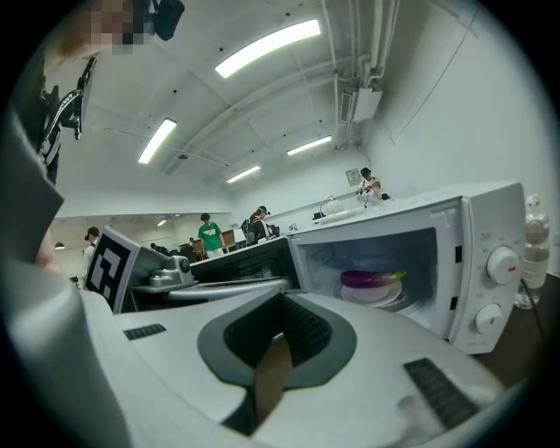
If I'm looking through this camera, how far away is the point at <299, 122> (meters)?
2.90
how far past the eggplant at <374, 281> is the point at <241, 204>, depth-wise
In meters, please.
4.86
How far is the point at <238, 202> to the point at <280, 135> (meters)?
3.00
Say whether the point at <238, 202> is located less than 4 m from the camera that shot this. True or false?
False
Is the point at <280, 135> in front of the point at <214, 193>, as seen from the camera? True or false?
True
